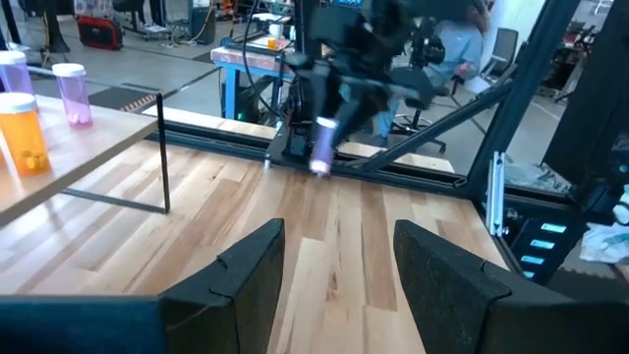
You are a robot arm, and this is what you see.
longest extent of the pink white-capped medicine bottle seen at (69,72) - 6 cm
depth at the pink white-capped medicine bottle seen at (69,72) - 33 cm
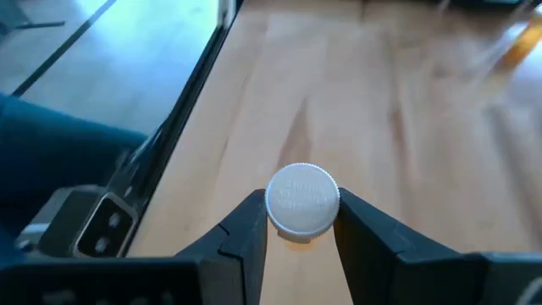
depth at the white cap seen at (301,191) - 10 cm
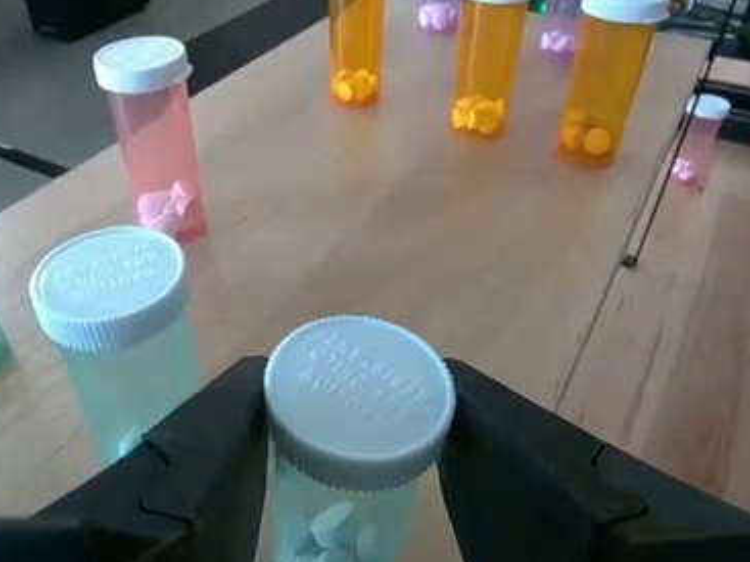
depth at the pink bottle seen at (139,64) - 19 cm
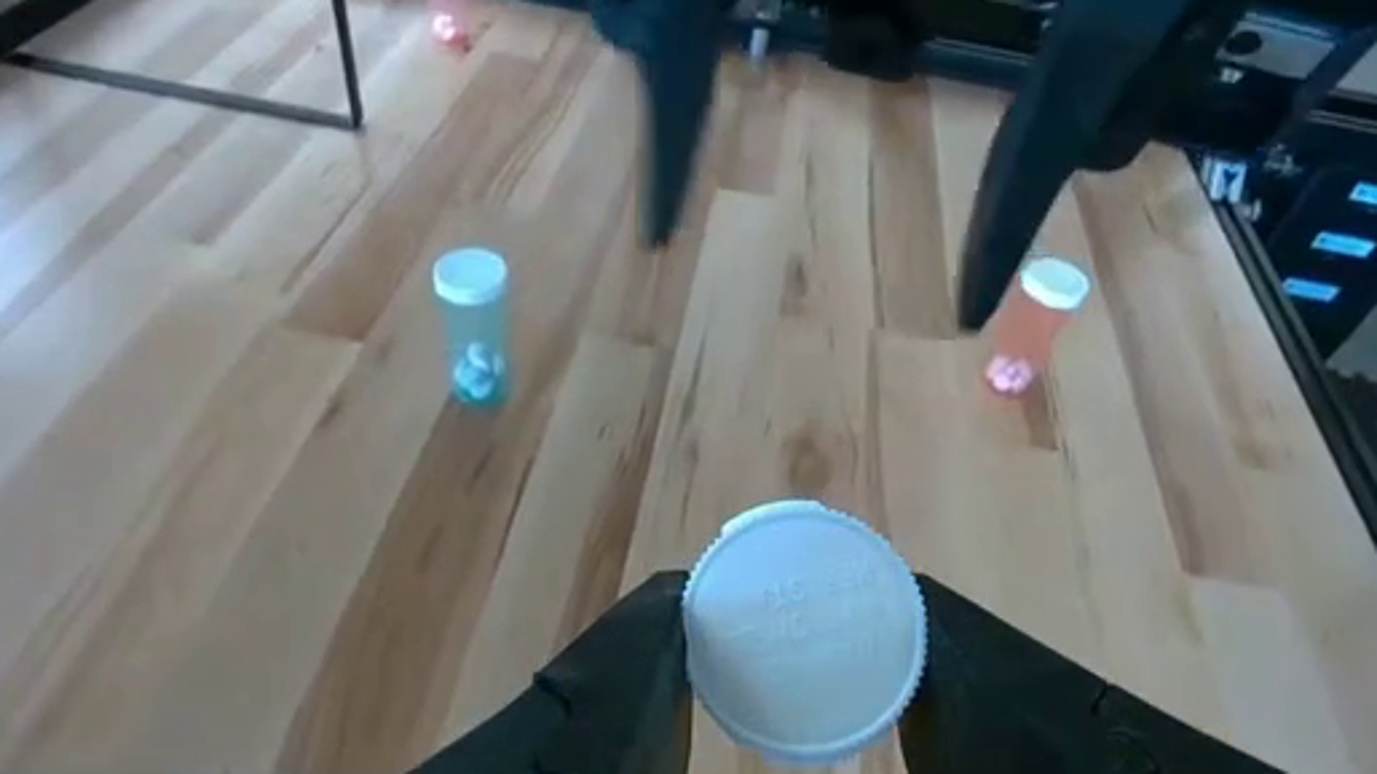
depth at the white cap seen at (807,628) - 10 cm
